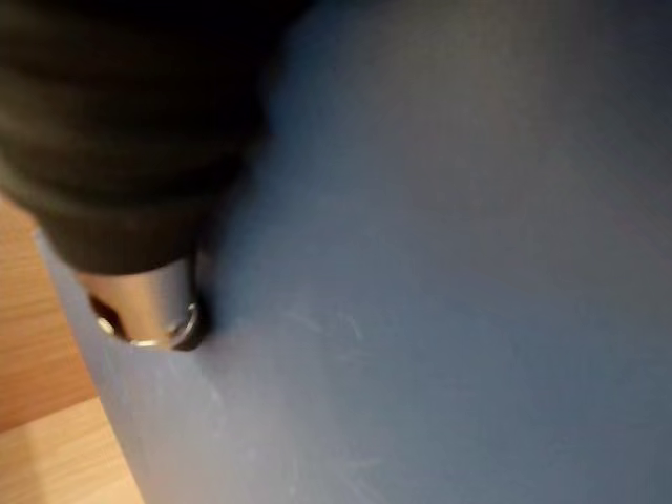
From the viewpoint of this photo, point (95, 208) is 3in away.
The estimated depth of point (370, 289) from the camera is 3in.
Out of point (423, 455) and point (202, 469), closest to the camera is point (423, 455).
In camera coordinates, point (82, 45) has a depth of 2in.
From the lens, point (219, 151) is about 3in away.
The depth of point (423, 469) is 3in.
